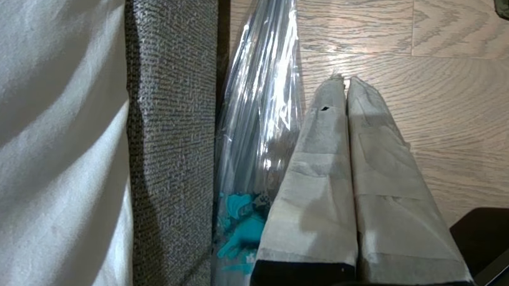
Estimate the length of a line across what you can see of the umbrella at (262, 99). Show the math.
Physical size ≈ 10.6 cm
Endpoints: (225, 93), (301, 107)
Size in the image = √((301 − 225)² + (107 − 93)²) = 77 px
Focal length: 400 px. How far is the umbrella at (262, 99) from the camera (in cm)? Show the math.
Distance = focal length × physical size / size in the image = 400 × 10.6 / 77 = 55.1 cm
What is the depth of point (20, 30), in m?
0.165
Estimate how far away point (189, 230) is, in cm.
38.1
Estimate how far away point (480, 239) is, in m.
0.590
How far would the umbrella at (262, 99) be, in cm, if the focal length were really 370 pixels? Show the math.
Distance = focal length × physical size / size in the image = 370 × 10.6 / 77 = 50.9 cm
